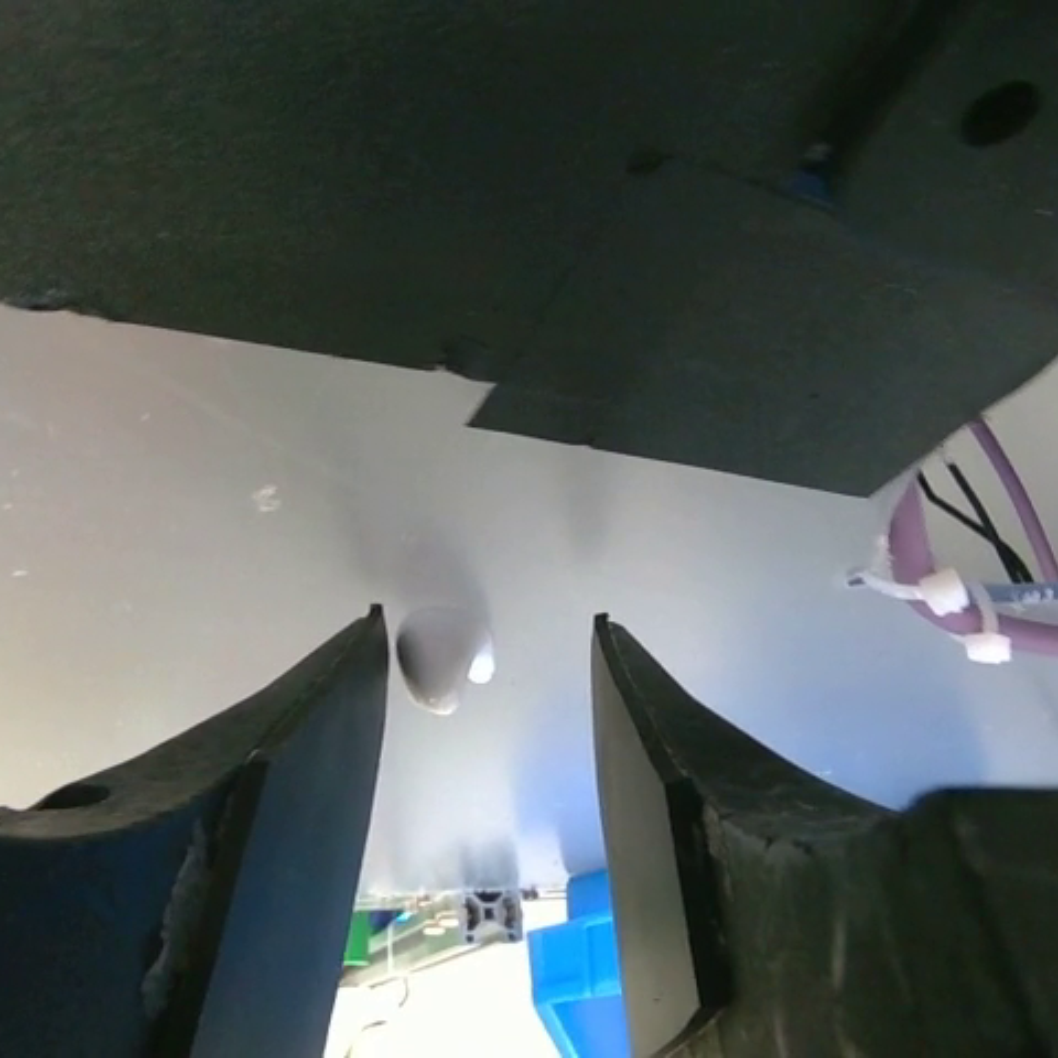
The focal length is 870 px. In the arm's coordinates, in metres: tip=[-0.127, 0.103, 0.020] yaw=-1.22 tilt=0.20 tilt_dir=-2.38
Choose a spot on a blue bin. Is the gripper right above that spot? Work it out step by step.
Blue bin: pixel (574, 957)
Going straight down, the gripper lands at: (487, 616)
Offset right in the picture ~ 0.024 m
Offset up in the picture ~ -0.304 m
Picture right, in the arm's axes = (cos(yaw), sin(yaw)) = (cos(-1.22), sin(-1.22)) = (0.344, -0.939)
Picture up, in the arm's axes = (-sin(yaw), cos(yaw)) = (0.939, 0.344)
Move = offset right * picture right + offset up * picture up = 0.024 * (0.344, -0.939) + (-0.304) * (0.939, 0.344) = (-0.277, -0.127) m
Target = tip + move = (-0.127, 0.103) + (-0.277, -0.127) = (-0.404, -0.024) m
Length of the move = sqrt((-0.277)**2 + (-0.127)**2) = 0.305 m
Lined up (within 0.02 m)? 0.305 >= 0.02, so no
